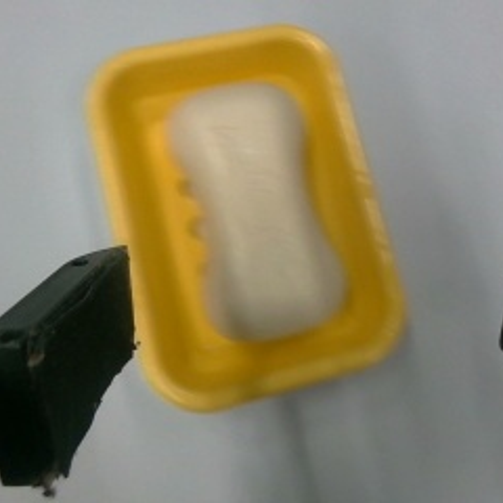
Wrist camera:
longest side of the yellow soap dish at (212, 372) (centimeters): 12.8
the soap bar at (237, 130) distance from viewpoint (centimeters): 15.5
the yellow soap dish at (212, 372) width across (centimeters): 8.9
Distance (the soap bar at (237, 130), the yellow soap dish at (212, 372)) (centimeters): 8.3
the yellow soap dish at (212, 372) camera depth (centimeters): 15.8
